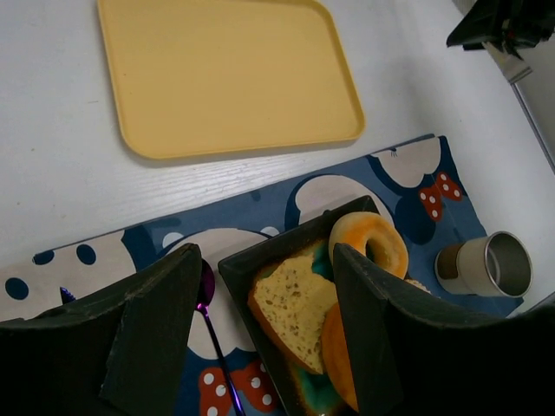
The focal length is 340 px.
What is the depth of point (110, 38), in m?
0.365
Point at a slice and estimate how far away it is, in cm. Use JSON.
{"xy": [290, 302], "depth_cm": 32.4}
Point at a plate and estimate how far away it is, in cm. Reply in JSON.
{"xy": [305, 393], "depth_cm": 33.2}
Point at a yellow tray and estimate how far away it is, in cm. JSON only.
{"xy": [212, 75], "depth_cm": 40.0}
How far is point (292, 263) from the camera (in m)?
0.338
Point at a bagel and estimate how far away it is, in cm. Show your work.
Location: (362, 230)
Opposite edges: (331, 233), (405, 249)
Span in pixels = √((405 - 331)² + (249 - 233)²) = 76 px
Actual span ≈ 8.5 cm
Distance from the camera = focal length · actual span / span in pixels = 340 · 8.5 / 76 = 38.0 cm
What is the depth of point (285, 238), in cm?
36.0
